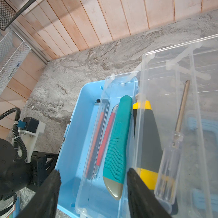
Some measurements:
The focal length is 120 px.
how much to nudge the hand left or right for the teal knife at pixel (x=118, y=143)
4.6 cm right.
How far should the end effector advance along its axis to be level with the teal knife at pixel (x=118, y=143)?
9.0 cm.
